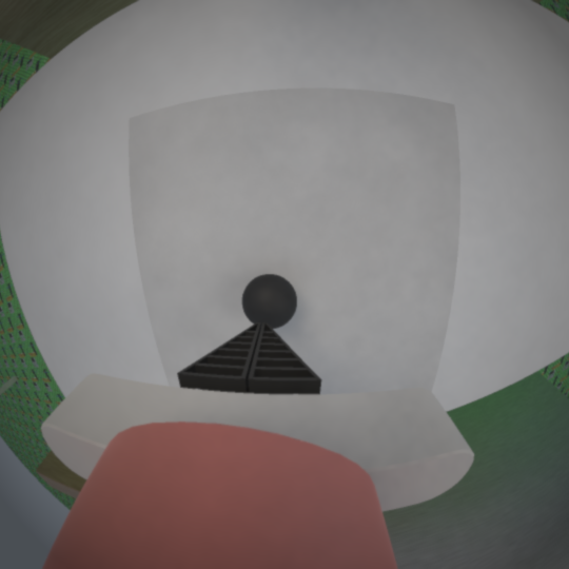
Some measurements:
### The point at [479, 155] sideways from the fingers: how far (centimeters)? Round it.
Right: 18 centimeters.

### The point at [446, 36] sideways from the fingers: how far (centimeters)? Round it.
Right: 16 centimeters.

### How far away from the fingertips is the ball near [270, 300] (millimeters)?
25 millimeters.

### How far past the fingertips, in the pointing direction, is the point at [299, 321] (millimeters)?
58 millimeters.

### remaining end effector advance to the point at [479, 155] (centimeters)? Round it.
5 centimeters.

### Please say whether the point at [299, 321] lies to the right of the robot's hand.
Yes.

